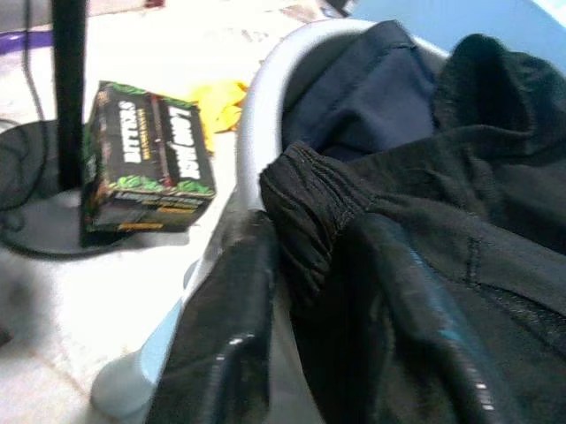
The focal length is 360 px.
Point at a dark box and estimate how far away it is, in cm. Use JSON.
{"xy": [148, 180], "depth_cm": 61.5}
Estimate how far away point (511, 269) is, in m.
0.101
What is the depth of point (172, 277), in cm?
73.3
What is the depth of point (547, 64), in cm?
27.0
